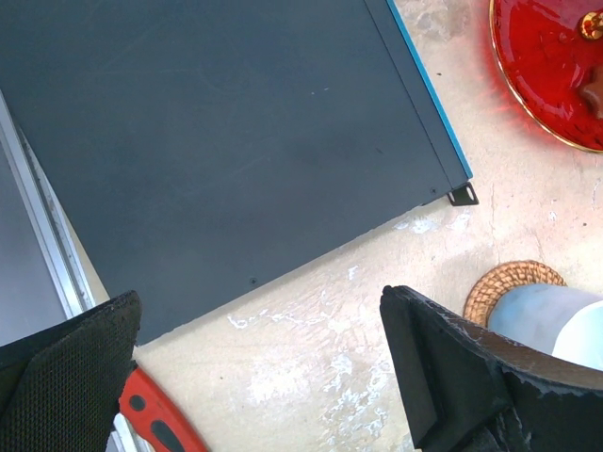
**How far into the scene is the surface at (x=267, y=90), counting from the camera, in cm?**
Maybe 29.9 centimetres.

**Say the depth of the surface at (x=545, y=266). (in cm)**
37.1 centimetres from the camera.

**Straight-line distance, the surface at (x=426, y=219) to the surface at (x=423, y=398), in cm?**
About 26.5 centimetres apart.

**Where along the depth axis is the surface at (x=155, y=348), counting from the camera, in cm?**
Its depth is about 33.7 centimetres.

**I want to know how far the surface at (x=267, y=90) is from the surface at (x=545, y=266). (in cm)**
Roughly 29.1 centimetres in a straight line.

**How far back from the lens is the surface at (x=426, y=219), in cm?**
35.9 centimetres, roughly.

